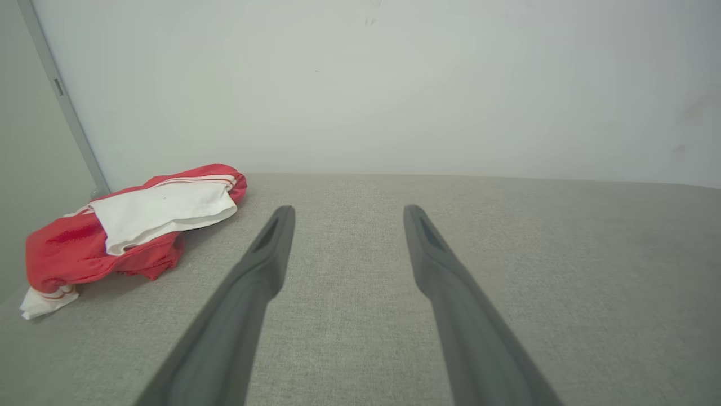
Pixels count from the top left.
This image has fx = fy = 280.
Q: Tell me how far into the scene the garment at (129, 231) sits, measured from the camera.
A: Depth: 26.4 cm.
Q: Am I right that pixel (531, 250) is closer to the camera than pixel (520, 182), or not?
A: Yes.
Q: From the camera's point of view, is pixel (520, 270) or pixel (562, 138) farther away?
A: Pixel (562, 138) is the more distant one.
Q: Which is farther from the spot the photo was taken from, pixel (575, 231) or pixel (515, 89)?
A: Pixel (515, 89) is deeper.
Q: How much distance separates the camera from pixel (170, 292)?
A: Approximately 25.5 cm.
